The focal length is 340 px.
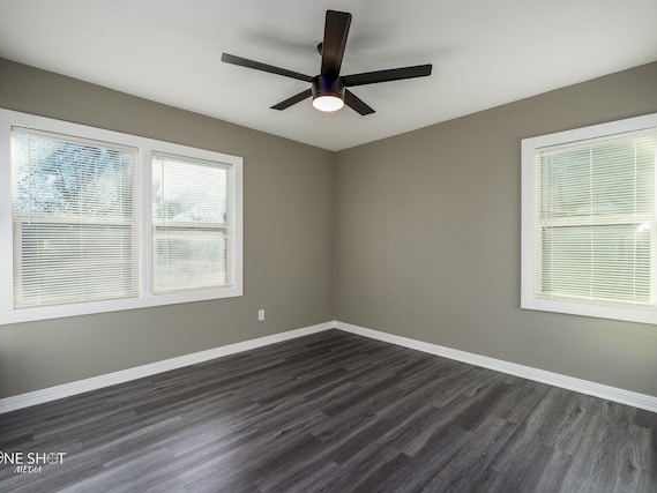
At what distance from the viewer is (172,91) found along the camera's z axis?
10.4ft

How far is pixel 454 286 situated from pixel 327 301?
1956 millimetres

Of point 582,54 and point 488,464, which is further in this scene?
point 582,54

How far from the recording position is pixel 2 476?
194 cm

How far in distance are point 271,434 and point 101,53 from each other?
3.03 metres

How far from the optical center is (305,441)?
7.25 feet

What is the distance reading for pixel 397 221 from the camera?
170 inches

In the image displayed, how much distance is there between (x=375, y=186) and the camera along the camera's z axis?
4.55 meters

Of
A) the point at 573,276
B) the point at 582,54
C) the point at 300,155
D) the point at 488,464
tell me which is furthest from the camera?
the point at 300,155

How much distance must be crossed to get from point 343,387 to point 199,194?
2.52m

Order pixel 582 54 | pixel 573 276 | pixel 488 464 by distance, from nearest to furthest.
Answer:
pixel 488 464
pixel 582 54
pixel 573 276

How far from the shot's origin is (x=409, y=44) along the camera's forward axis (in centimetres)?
236

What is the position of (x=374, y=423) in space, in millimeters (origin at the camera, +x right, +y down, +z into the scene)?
(338, 1280, 2419)

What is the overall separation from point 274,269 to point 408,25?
3.06 meters

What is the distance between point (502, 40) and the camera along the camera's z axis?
7.48 feet

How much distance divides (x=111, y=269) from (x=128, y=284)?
8.2 inches

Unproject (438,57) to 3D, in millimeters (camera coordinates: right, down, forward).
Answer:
(830, -1428, 2500)

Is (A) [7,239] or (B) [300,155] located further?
(B) [300,155]

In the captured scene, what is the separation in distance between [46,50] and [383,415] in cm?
368

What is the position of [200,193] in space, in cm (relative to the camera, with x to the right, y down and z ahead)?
(-141, -59, 376)

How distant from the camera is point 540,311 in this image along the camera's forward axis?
3.07 metres

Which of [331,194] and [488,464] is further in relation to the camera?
[331,194]

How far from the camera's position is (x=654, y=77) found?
2.50m
